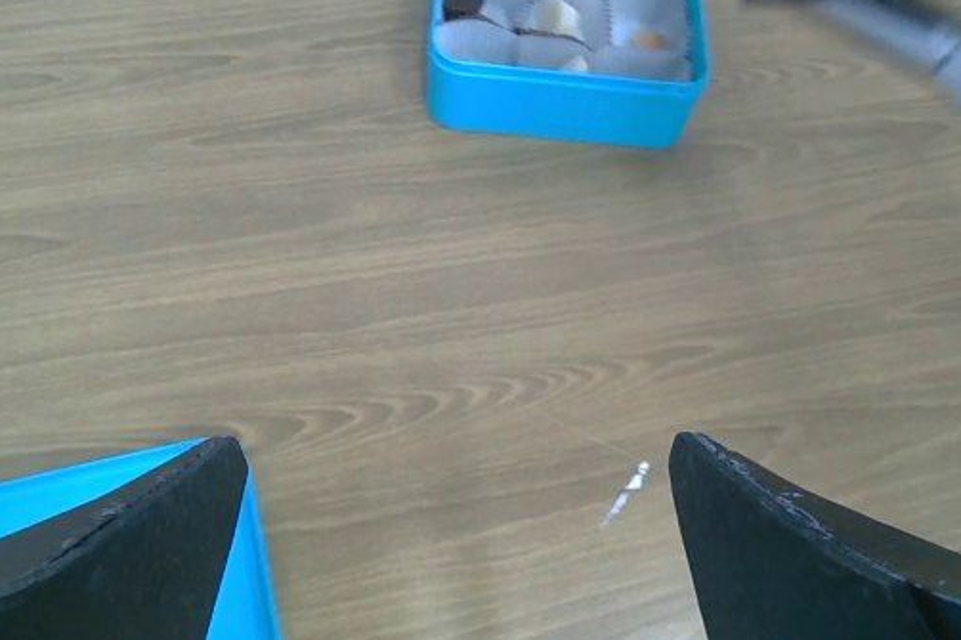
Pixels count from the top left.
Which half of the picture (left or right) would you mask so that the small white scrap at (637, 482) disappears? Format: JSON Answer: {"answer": "right"}
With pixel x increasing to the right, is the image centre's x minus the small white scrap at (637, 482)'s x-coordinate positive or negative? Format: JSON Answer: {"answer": "negative"}
